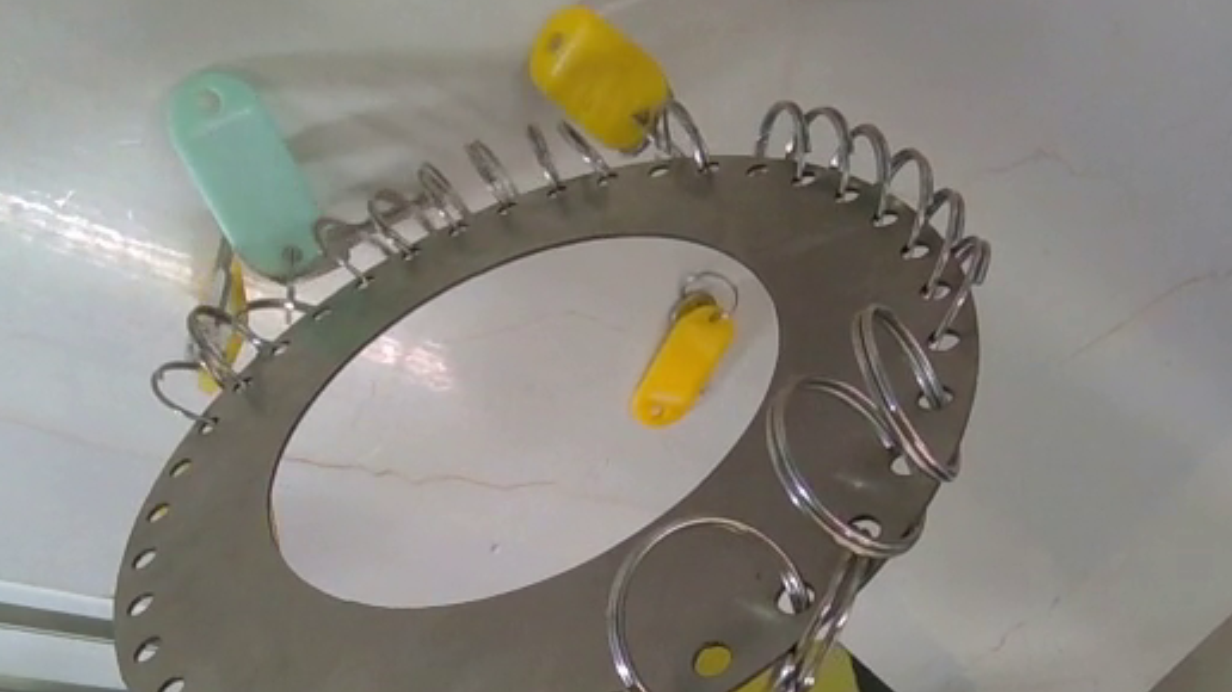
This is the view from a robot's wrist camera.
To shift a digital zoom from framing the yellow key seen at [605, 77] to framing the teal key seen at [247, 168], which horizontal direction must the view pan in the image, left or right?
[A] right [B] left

[B]

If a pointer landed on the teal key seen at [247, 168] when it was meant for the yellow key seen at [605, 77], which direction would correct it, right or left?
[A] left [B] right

[B]

